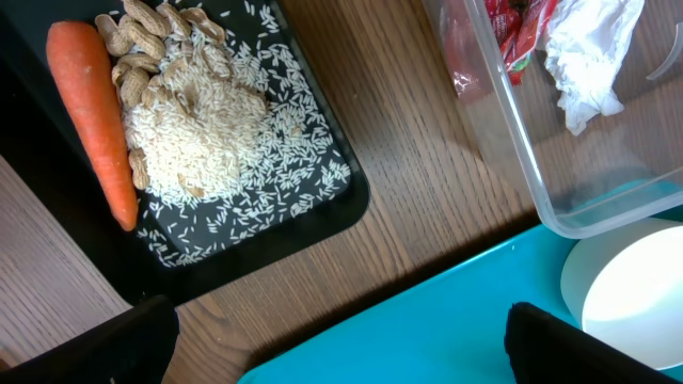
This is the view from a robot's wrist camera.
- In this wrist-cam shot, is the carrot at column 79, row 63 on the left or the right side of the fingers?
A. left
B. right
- A
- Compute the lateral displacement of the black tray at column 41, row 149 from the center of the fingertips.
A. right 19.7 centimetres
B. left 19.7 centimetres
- B
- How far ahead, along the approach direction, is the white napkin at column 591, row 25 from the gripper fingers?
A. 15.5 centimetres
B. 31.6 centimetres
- A
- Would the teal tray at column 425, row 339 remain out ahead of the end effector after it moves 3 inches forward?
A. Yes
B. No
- A
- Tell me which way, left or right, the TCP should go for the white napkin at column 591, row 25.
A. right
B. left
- A
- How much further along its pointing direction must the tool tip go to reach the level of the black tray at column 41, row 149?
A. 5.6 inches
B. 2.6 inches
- A
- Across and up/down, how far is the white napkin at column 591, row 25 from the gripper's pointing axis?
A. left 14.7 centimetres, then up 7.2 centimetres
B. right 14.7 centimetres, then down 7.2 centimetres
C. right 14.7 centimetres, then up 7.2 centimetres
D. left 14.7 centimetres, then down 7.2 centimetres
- C
